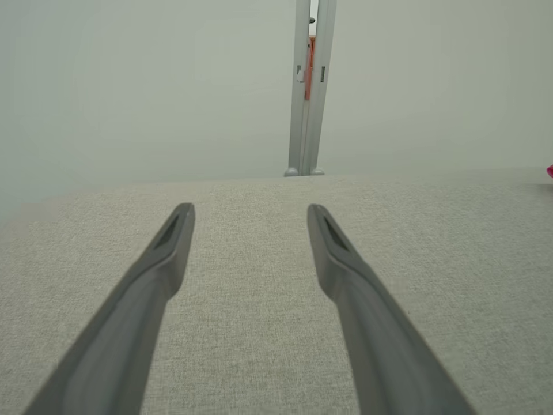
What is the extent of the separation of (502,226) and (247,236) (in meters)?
0.293

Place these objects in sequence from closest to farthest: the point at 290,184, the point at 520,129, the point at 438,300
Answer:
the point at 438,300
the point at 290,184
the point at 520,129

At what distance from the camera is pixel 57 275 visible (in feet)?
0.838

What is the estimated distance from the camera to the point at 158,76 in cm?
60.6

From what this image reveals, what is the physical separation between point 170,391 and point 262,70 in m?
0.640

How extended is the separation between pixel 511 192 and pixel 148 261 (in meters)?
0.520

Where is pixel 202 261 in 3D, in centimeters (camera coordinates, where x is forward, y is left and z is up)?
(27.6, 7.3, -5.4)

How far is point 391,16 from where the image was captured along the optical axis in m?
0.619

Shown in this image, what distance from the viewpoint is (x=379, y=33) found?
0.634 m

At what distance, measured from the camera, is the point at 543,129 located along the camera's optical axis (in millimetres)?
846

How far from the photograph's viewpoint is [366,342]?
6.5 cm

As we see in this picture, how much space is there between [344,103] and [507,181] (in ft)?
1.227

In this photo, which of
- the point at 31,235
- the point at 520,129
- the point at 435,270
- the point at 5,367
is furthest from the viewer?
the point at 520,129

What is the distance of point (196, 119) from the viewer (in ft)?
2.207

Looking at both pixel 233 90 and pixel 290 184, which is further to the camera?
pixel 233 90

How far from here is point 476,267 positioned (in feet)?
0.949

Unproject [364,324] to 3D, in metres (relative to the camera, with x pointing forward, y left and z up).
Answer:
(0.068, -0.020, -0.027)

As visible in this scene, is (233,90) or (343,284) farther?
(233,90)

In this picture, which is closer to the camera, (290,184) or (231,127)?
(290,184)

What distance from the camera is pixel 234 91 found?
2.151 ft

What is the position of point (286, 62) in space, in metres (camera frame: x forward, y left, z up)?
(0.644, -0.023, 0.335)

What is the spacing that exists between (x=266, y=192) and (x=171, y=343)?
0.798ft

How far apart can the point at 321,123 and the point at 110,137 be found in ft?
1.752
